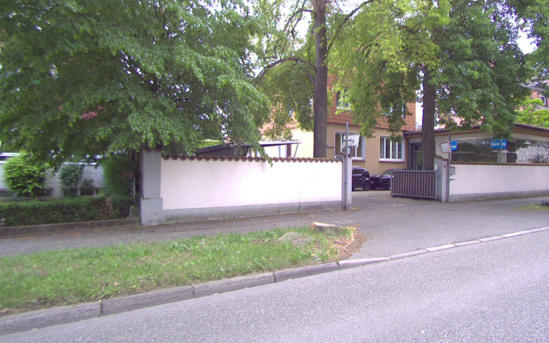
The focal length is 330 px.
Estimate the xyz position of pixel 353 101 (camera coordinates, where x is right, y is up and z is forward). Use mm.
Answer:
(4064, 3480, 16691)

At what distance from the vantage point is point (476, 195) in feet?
51.3

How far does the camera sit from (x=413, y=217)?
9.84 meters

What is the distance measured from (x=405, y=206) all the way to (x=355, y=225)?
426 centimetres

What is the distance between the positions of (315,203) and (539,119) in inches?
1047

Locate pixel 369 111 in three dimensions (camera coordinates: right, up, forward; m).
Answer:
(5.14, 3.13, 17.44)

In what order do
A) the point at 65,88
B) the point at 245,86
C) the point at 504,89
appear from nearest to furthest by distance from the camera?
1. the point at 245,86
2. the point at 65,88
3. the point at 504,89

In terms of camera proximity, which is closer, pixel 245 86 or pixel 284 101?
pixel 245 86

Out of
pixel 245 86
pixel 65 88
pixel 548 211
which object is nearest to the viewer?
pixel 245 86

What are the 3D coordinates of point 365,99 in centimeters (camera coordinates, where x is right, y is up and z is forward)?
(496, 376, 1755)

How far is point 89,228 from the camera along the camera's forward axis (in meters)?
8.18

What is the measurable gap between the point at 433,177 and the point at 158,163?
11.7 metres

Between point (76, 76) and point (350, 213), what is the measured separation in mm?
8317

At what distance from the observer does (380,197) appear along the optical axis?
1529 centimetres

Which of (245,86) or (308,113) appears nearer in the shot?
(245,86)

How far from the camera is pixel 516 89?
13.5m

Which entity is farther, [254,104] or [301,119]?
[301,119]

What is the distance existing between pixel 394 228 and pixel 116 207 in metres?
7.12

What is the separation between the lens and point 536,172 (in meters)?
18.5

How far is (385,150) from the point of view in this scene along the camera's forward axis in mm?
28912

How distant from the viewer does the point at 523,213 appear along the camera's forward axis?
36.1 ft

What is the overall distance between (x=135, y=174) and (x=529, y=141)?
29.7m

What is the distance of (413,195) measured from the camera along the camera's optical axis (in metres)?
15.4
